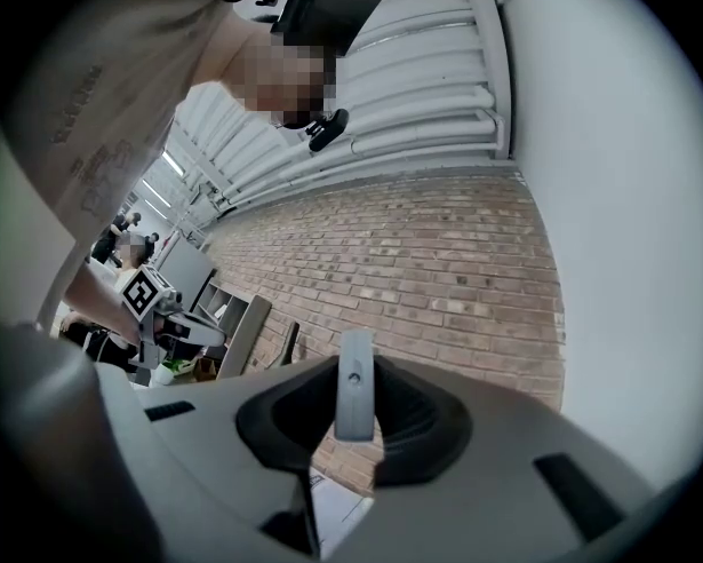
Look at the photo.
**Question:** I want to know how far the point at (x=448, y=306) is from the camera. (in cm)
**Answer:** 60 cm

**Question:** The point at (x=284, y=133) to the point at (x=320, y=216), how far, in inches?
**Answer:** 44 in

